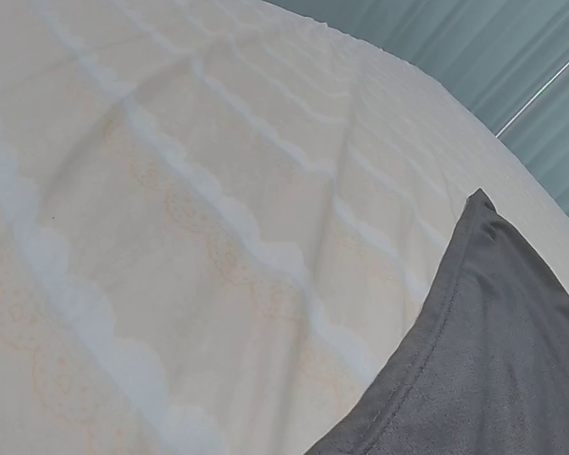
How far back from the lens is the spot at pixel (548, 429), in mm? 133 mm
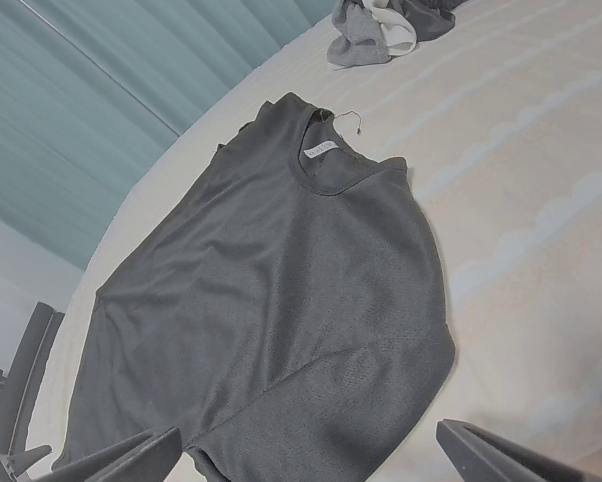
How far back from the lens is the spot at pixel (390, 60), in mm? 370 mm
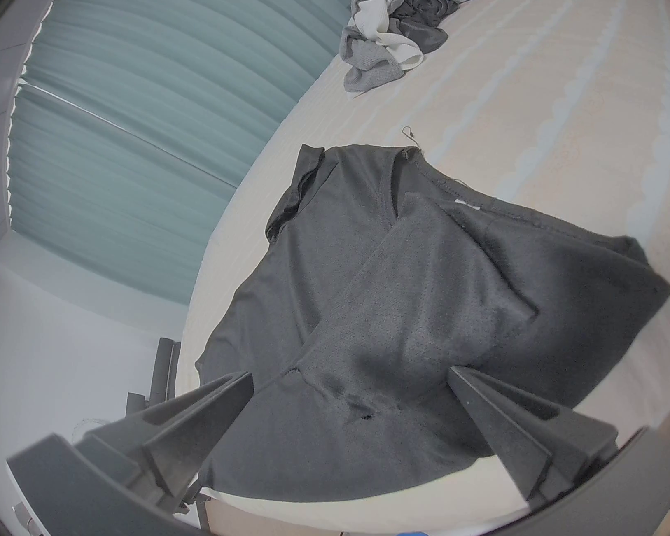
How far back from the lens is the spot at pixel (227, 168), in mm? 1420 mm
